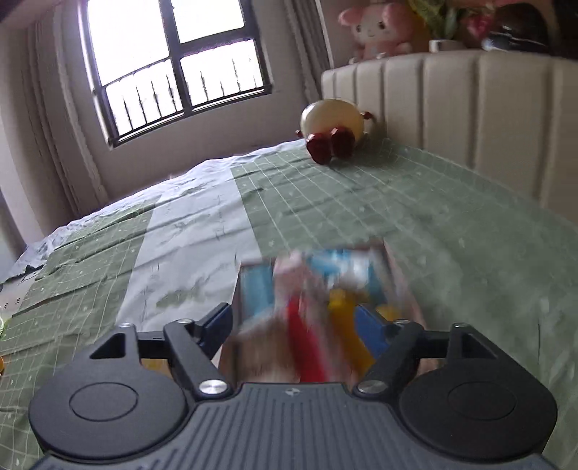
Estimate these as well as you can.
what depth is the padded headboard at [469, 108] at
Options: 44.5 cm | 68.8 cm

44.5 cm

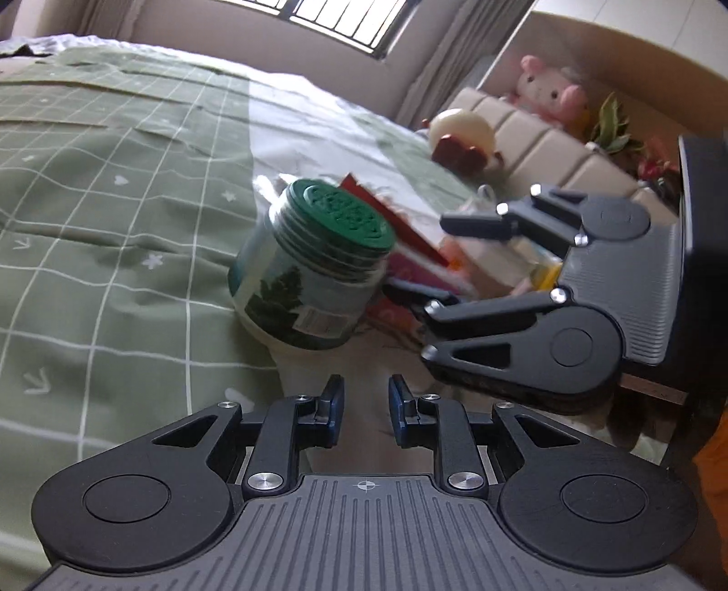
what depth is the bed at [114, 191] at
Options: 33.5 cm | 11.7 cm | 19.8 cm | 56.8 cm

19.8 cm

